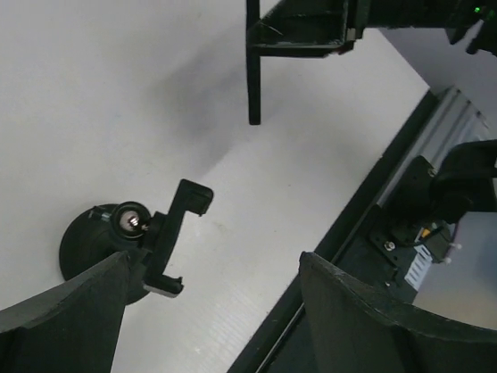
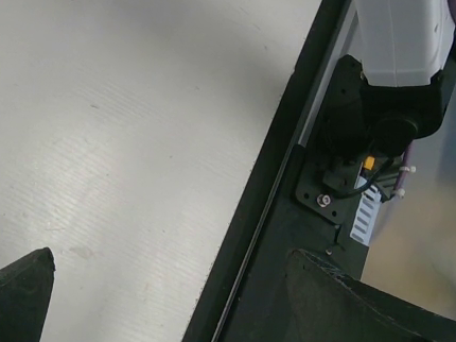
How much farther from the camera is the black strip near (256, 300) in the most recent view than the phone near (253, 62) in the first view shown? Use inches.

3.3in

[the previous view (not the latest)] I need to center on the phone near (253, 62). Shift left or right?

right

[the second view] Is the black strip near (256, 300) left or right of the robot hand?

right

